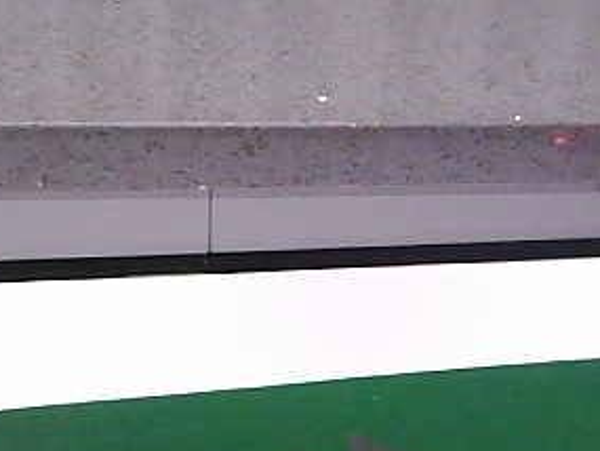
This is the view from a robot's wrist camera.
Of point x=213, y=359 and point x=464, y=245, the more remote from the camera is point x=464, y=245.
The distance from the camera to point x=146, y=403 is 39.9 centimetres.
Taking depth into account, point x=438, y=24 and point x=230, y=414 are 39.5 centimetres apart.
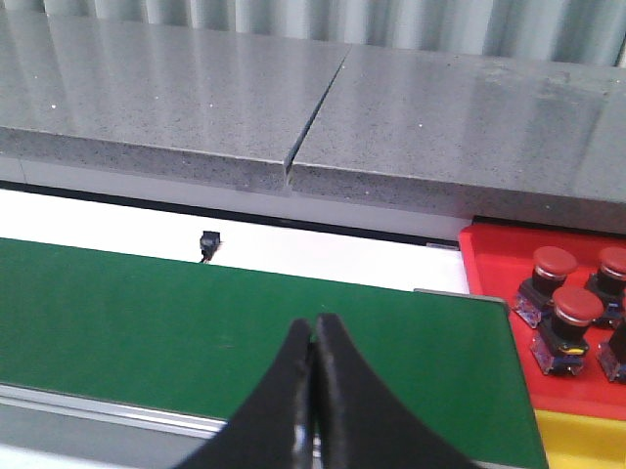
Of point x=50, y=139 and point x=295, y=298, the more remote from the camera is point x=50, y=139.
The distance from the camera to point x=171, y=294 is 39.7 centimetres.
Taking depth into account, point x=571, y=436 and point x=50, y=139 are 62.3 centimetres apart.
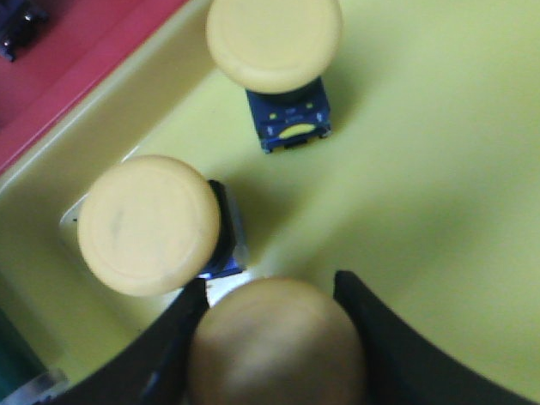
Of point x=187, y=168 and point x=518, y=11, the more remote from the camera is point x=518, y=11.
The distance from the camera to point x=257, y=227 is 18.6 centimetres.
Taking depth into account, point x=518, y=11 and point x=94, y=123 are 19.1 centimetres apart.
